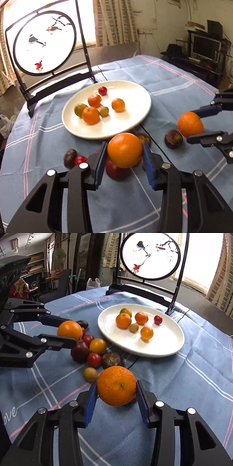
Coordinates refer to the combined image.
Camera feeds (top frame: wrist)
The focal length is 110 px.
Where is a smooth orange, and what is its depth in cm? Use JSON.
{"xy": [123, 154], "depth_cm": 9.9}
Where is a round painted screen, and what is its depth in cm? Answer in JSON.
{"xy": [44, 43], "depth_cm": 28.1}
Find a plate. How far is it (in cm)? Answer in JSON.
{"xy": [142, 94], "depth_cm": 32.1}
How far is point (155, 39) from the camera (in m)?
1.076
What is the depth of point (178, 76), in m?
0.432
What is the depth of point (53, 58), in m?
0.344
